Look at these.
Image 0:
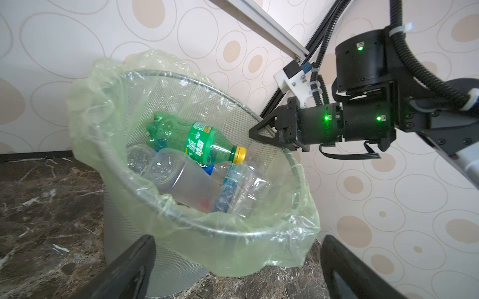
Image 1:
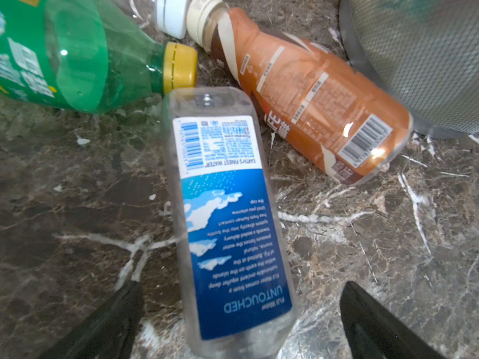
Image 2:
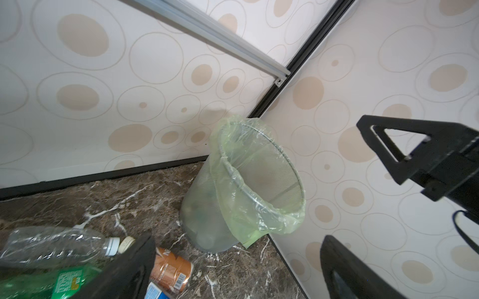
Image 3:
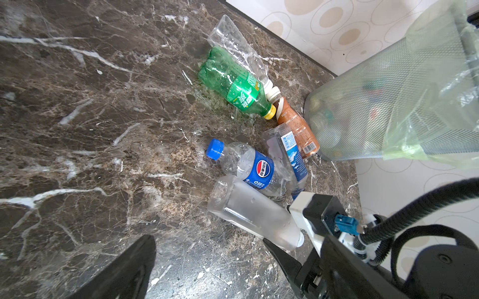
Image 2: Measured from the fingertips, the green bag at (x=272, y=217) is 21.7 cm away.
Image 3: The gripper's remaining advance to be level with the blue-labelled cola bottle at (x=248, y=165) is 16.8 cm.
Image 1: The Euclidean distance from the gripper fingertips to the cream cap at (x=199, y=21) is 16.7 cm.
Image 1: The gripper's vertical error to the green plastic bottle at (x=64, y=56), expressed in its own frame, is 9.4 cm up.
